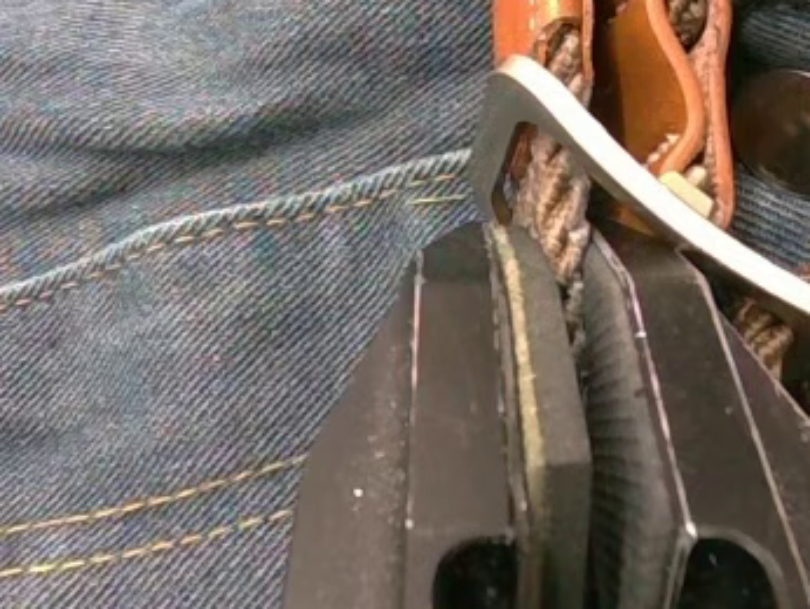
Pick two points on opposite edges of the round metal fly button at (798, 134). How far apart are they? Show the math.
Real span ≈ 1.3 cm
Opposite edges: (798, 71), (798, 195)
Span in the image = 195 − 71 = 124 px
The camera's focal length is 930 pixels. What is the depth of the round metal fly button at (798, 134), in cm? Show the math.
Distance = focal length × real span / span in the image = 930 × 1.3 / 124 = 9.8 cm
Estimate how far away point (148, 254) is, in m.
0.129
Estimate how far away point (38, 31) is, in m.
0.149
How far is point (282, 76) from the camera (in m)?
0.132
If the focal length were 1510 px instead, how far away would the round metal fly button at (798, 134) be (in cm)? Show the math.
Distance = focal length × real span / span in the image = 1510 × 1.3 / 124 = 15.8 cm
